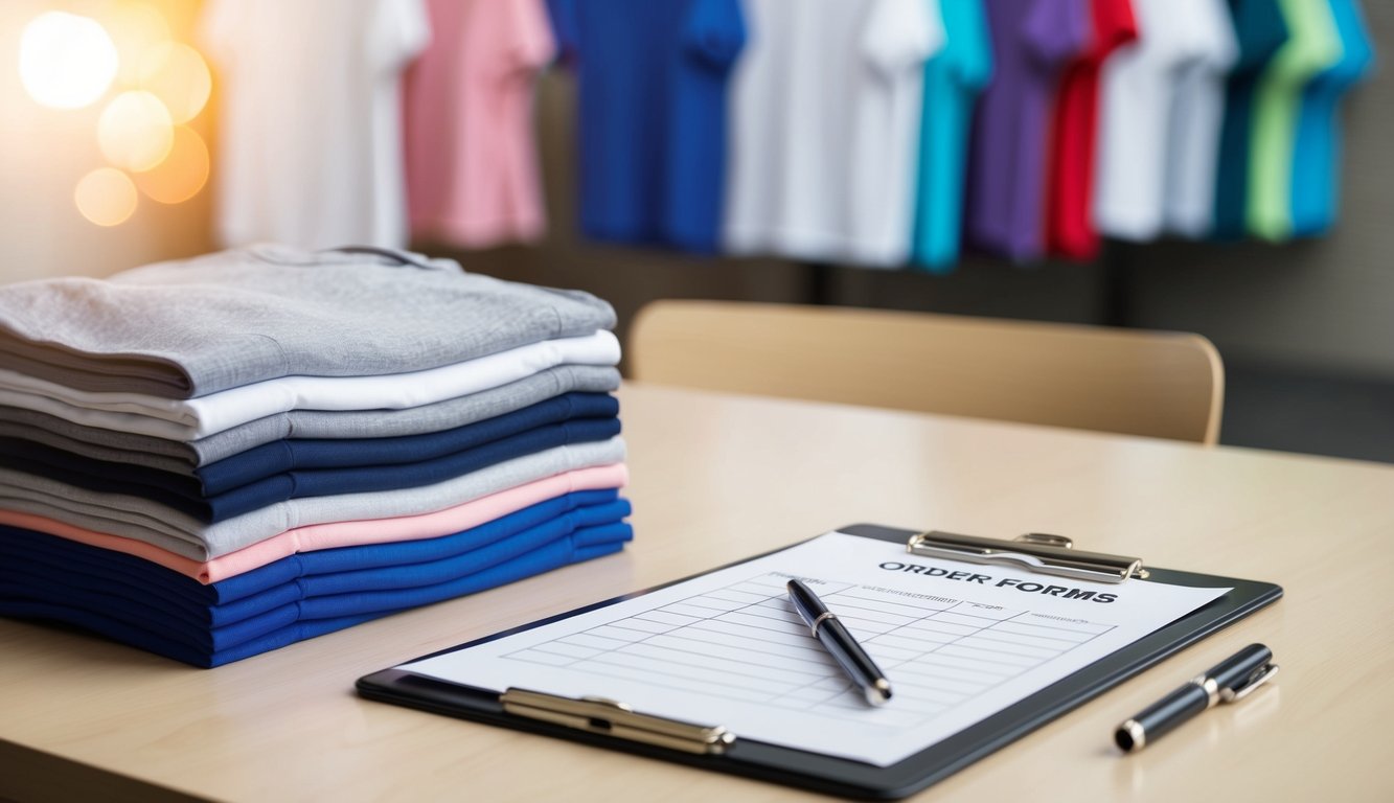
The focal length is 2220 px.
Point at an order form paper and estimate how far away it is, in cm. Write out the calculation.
Location: (786, 667)
Edges: (402, 667), (1227, 589)
Size in pixels = √((1227 − 402)² + (667 − 589)²) = 829 px
Physical size ≈ 33.2 cm
Distance = focal length × physical size / size in pixels = 2220 × 33.2 / 829 = 88.9 cm
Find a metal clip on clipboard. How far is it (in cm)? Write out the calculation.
Location: (1028, 555)
Edges: (908, 542), (1145, 569)
Size in pixels = √((1145 − 908)² + (569 − 542)²) = 239 px
Physical size ≈ 10.9 cm
Distance = focal length × physical size / size in pixels = 2220 × 10.9 / 239 = 101.2 cm
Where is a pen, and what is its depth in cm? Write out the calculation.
Location: (1200, 696)
Edges: (1116, 742), (1272, 655)
Size in pixels = √((1272 − 1116)² + (742 − 655)²) = 179 px
Physical size ≈ 6.7 cm
Distance = focal length × physical size / size in pixels = 2220 × 6.7 / 179 = 83.1 cm
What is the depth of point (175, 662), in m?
0.908
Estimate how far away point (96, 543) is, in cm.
93.9
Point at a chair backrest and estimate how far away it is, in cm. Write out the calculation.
Location: (940, 363)
Edges: (631, 338), (1220, 388)
Size in pixels = √((1220 − 631)² + (388 − 338)²) = 591 px
Physical size ≈ 44.5 cm
Distance = focal length × physical size / size in pixels = 2220 × 44.5 / 591 = 167.2 cm
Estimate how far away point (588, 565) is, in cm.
105.1
